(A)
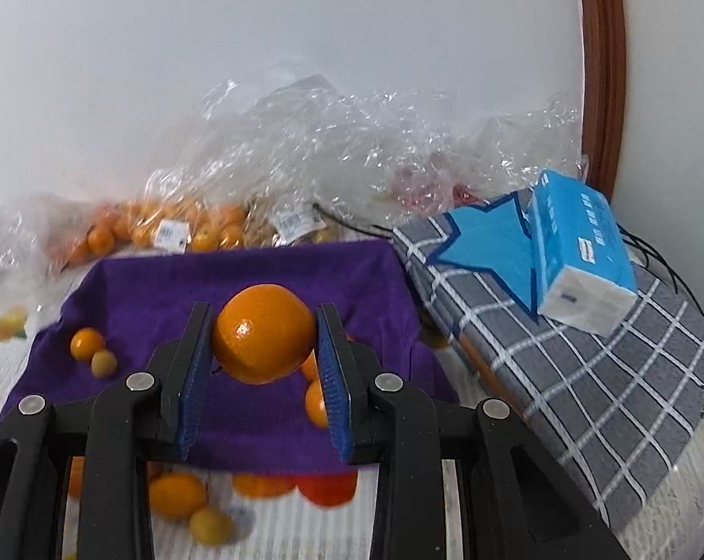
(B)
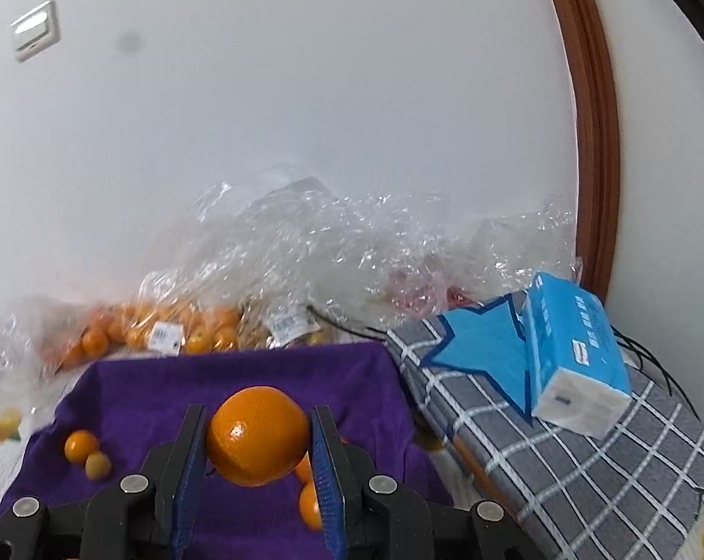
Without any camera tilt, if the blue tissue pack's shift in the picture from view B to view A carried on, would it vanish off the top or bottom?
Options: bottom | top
top
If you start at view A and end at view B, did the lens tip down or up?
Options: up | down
up
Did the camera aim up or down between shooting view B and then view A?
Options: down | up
down
